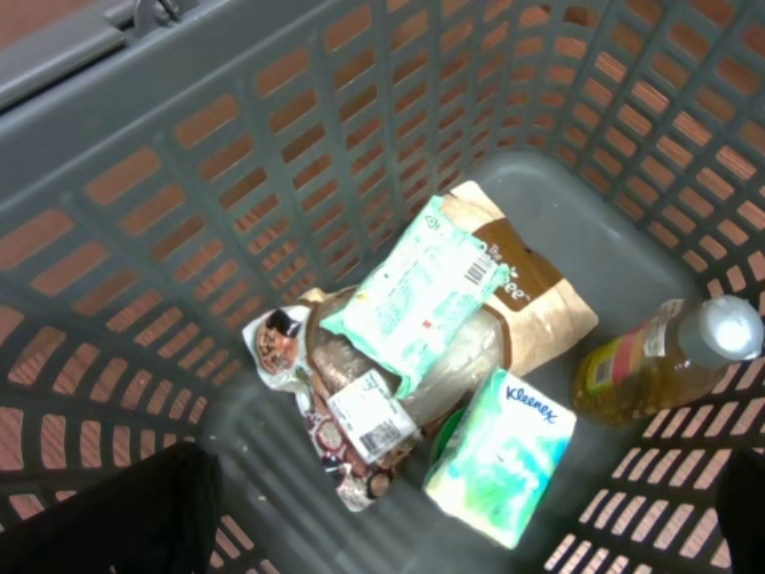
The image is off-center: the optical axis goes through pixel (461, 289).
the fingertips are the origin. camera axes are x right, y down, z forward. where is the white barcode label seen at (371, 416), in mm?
[-56, 48, 238]
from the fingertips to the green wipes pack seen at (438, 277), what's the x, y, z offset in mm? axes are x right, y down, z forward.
[-14, -42, 257]
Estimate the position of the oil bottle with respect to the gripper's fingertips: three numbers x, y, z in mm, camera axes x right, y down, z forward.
[101, 13, 186]
